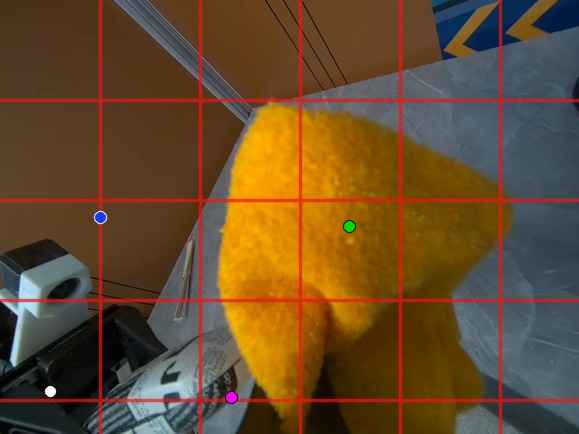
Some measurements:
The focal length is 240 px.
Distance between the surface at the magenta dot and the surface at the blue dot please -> Best guess: 69.0 cm.
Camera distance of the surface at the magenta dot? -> About 12.6 cm.
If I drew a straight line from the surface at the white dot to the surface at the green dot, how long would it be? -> It's about 28.2 cm.
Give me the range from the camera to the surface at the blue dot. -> Roughly 63.7 cm.
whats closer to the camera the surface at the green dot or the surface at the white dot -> It looks like the surface at the green dot is nearer.
